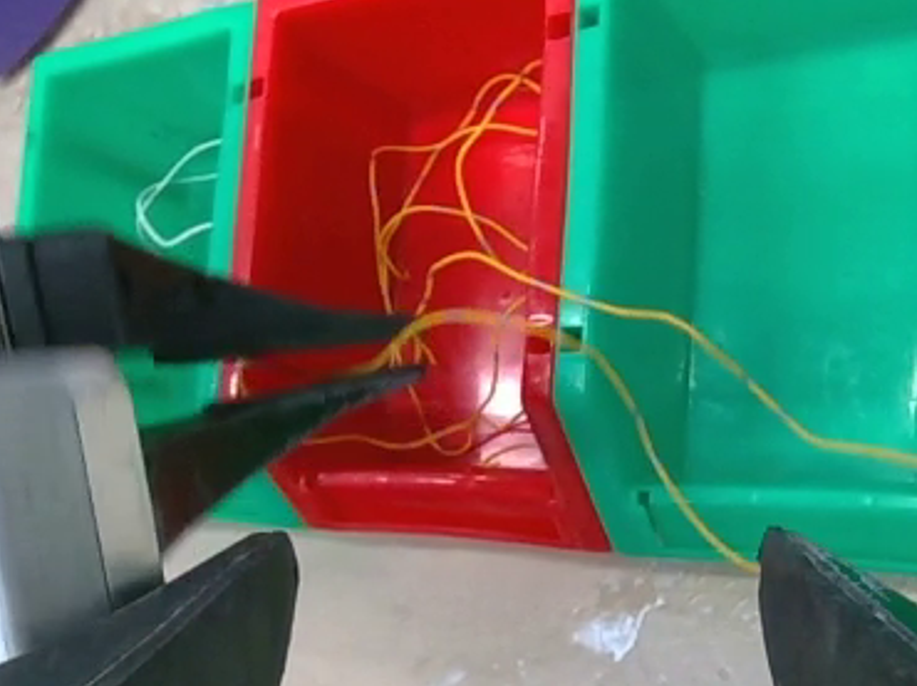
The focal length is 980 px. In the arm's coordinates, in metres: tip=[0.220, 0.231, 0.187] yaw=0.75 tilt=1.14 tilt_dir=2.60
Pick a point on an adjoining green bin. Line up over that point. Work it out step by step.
Adjoining green bin: at (833, 33)
Going straight down, the gripper lands at: (811, 587)
Offset right in the image ≈ 0.021 m
Offset up in the image ≈ 0.166 m
Image right, in the arm's axes = (cos(yaw), sin(yaw)) = (cos(0.75), sin(0.75)) = (0.732, 0.682)
Image up, in the arm's axes = (-sin(yaw), cos(yaw)) = (-0.682, 0.732)
Move = offset right · image right + offset up · image up = 0.021 · (0.732, 0.682) + 0.166 · (-0.682, 0.732) = (-0.098, 0.136) m
New position = tip + move = (0.220, 0.231) + (-0.098, 0.136) = (0.122, 0.367) m
Distance to move = √((-0.098)² + 0.136²) = 0.168 m
Lined up to begin with (within 0.02 m)? 0.168 ≥ 0.02, so no
